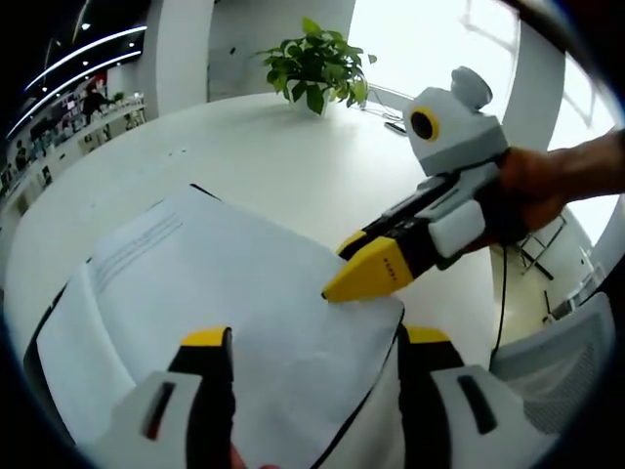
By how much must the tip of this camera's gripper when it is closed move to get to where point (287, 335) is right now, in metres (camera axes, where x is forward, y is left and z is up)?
(0.018, 0.023, -0.013)

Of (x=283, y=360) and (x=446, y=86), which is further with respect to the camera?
(x=446, y=86)

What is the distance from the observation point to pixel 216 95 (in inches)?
97.55

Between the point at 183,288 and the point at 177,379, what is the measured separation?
0.117 m

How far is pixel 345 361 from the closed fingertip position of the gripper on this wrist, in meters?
0.034

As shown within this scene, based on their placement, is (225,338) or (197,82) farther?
(197,82)

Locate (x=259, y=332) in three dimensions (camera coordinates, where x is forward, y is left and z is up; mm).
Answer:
(132, 40, -70)

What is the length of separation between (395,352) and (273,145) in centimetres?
40.6

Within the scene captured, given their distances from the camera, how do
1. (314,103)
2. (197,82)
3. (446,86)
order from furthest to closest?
(197,82) > (446,86) > (314,103)

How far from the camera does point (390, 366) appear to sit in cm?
13.2

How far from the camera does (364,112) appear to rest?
0.873 m

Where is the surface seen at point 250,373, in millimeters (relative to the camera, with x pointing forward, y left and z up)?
(110, 43, -93)

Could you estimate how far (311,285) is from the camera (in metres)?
0.164

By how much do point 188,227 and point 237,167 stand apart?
15.3 centimetres

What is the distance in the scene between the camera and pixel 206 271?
16.2 cm

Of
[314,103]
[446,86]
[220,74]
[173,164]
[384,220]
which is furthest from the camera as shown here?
[220,74]

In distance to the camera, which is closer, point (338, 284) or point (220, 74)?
point (338, 284)

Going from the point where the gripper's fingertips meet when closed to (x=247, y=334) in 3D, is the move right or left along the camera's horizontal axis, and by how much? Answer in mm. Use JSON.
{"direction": "left", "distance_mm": 52}

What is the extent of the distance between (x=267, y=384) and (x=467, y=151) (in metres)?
0.202

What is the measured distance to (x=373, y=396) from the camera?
0.114 metres

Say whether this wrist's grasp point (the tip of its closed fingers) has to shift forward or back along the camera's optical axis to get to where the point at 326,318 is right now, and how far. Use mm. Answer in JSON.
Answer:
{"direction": "forward", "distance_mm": 29}

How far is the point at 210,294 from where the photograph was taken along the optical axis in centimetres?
14.7

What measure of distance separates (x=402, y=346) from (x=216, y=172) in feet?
1.077

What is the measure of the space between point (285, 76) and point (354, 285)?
0.651 metres

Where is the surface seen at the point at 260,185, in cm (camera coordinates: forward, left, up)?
(27.9, 7.7, 7.0)

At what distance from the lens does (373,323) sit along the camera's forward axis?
0.144 m

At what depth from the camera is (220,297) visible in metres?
0.147
